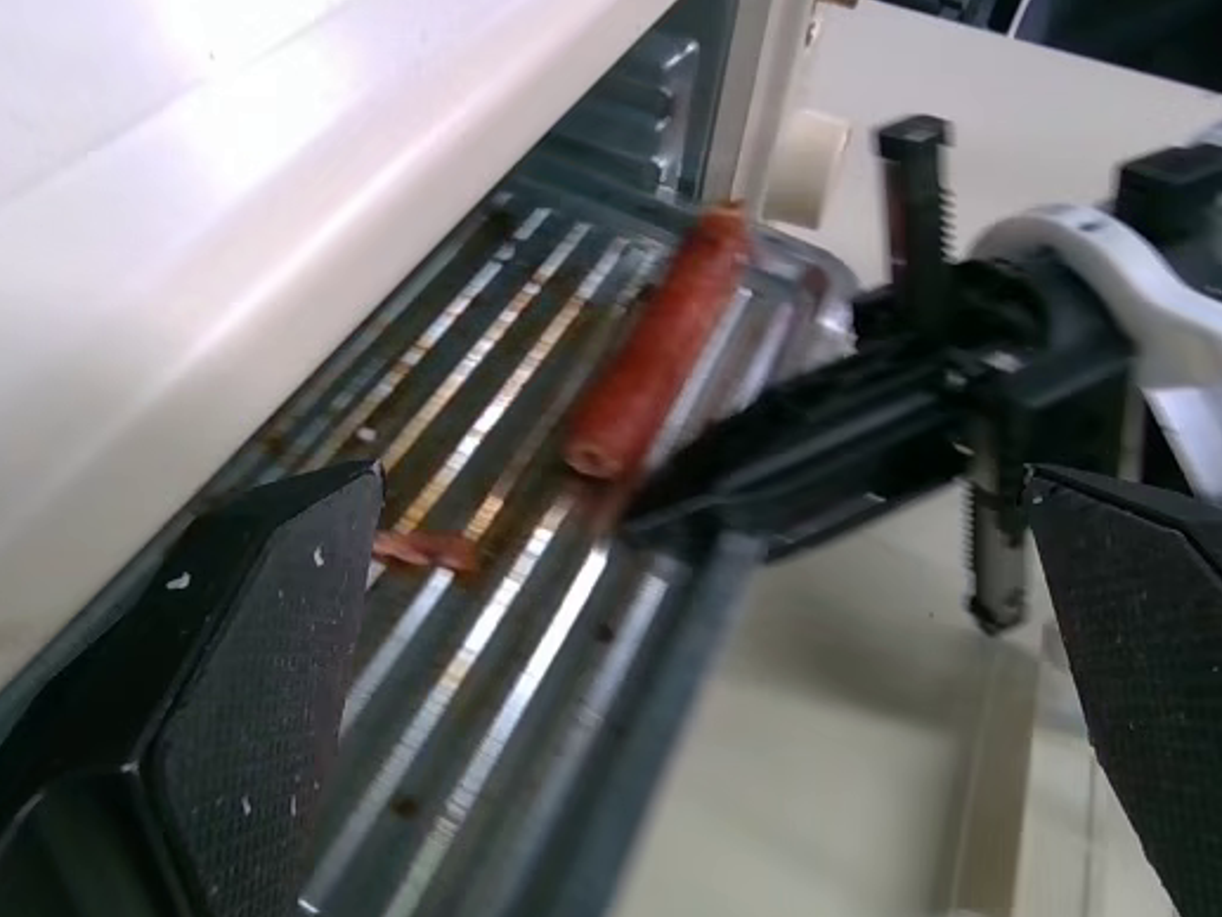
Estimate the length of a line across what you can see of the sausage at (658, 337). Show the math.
Physical size ≈ 1.6 cm
Edge pixels: (634, 324), (696, 359)
Size in pixels = √((696 - 634)² + (359 - 324)²) = 71 px
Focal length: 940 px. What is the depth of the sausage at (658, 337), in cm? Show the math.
Distance from the camera = focal length × physical size / size in pixels = 940 × 1.6 / 71 = 21.2 cm
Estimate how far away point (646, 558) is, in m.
0.191
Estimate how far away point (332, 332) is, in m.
0.084
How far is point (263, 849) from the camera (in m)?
0.070
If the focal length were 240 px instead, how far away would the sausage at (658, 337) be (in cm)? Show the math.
Distance from the camera = focal length × physical size / size in pixels = 240 × 1.6 / 71 = 5.4 cm
